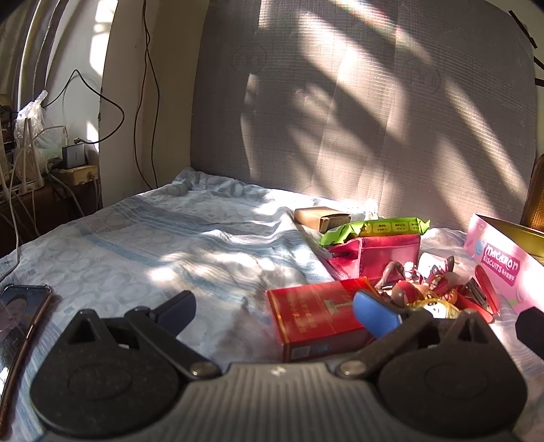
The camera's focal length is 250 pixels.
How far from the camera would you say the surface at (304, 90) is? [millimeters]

approx. 437 millimeters

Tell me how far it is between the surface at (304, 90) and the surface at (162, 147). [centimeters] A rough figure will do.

approx. 37 centimeters

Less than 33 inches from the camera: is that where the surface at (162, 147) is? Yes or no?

yes

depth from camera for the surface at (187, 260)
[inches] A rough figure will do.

approx. 10 inches

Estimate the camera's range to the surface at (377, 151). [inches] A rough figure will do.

approx. 17 inches

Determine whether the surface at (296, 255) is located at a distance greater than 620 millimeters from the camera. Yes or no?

no

